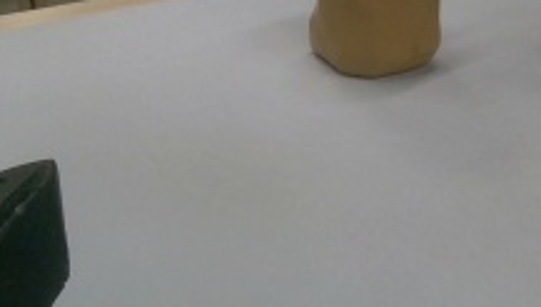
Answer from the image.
Find the distance between the spot at pixel column 258, row 61 and the camera. Use centimeters. A rough figure will do. Just the number.

36

So how much further back is the spot at pixel column 16, row 73 than the spot at pixel column 150, row 131, then, in centimeters? A rough figure will do. Just the number.

5

Is the spot at pixel column 168, row 56 further back in the scene than the spot at pixel column 507, row 235? Write 1 for yes and 0 for no.

1

For this image, determine the depth of the spot at pixel column 78, row 91. Use centimeters. A rough figure will do. Just the number.

32

For the log: distance between the spot at pixel column 168, row 56 and the spot at pixel column 150, row 131, in centimeters? A rough figure will do. Just the number.

10

Has the spot at pixel column 477, row 68 got more than 15 centimetres of space between it and the camera? Write 1 for yes and 0 for no.

1

